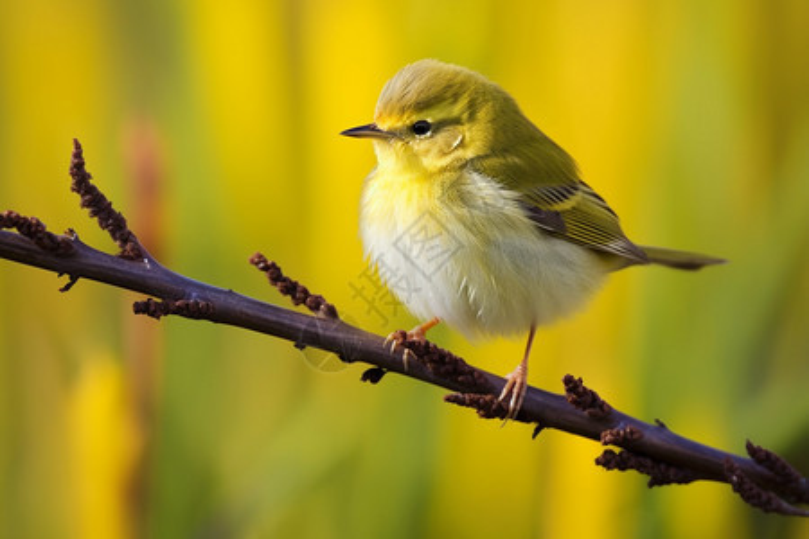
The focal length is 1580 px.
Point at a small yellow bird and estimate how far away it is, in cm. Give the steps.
Pixel: (486, 214)
Opposite edges: (378, 103), (576, 308)
Size in the image = √((576 - 378)² + (308 - 103)²) = 285 px
Physical size ≈ 7.0 cm
Distance from the camera = focal length × physical size / size in the image = 1580 × 7.0 / 285 = 38.8 cm
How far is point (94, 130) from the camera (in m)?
0.471
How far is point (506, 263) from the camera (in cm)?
38.0
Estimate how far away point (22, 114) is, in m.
0.472
